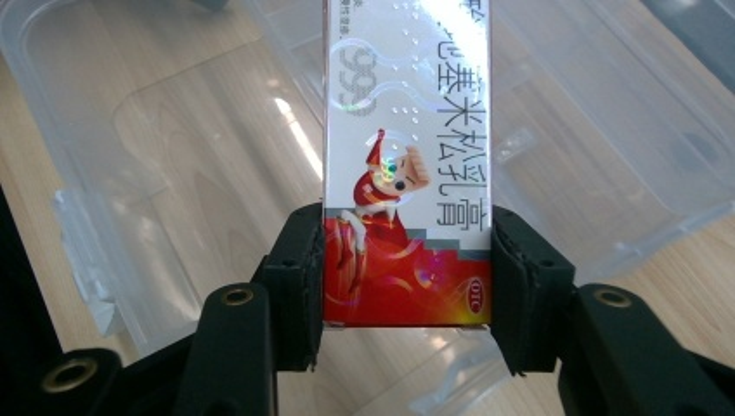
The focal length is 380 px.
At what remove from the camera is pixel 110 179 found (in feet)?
0.954

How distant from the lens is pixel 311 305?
77 millimetres

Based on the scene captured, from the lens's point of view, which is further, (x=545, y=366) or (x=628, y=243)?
(x=628, y=243)

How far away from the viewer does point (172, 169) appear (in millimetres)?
298

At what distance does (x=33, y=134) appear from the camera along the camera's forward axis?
29.8 centimetres

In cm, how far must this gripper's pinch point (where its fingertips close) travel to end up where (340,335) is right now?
17.9

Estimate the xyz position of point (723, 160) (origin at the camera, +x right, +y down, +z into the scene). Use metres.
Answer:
(0.325, -0.043, 0.341)

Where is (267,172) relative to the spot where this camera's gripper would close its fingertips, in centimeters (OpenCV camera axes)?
(-8.8, -3.5, 19.0)

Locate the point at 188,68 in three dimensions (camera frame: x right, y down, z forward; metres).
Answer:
(-0.156, -0.122, 0.328)

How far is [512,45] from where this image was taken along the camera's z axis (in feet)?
1.190

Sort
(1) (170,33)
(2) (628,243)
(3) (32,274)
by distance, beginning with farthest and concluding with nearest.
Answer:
(1) (170,33) → (2) (628,243) → (3) (32,274)

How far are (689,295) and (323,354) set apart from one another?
0.954 ft

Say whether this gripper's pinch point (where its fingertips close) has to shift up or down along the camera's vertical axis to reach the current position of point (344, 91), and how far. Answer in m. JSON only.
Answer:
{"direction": "up", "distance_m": 0.035}

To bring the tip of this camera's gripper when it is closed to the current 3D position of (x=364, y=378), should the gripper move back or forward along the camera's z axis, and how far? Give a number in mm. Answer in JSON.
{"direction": "forward", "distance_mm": 148}

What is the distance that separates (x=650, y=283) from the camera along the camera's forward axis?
298 millimetres

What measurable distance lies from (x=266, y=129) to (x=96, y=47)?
0.559 ft

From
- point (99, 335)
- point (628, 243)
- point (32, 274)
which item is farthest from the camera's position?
point (628, 243)

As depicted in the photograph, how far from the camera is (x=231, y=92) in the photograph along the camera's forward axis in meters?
0.323

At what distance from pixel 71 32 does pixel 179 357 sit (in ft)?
1.288

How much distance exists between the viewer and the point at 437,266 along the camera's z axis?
0.089 m

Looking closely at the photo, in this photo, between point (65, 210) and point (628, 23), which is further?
point (628, 23)

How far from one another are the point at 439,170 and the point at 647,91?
1.253 ft

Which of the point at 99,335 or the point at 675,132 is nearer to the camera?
the point at 99,335

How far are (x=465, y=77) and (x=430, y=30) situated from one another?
0.015 meters

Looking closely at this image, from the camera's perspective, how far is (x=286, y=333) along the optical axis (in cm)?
7.5

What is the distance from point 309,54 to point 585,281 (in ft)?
0.991

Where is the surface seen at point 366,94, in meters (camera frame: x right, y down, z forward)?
(0.000, -0.028, 0.092)
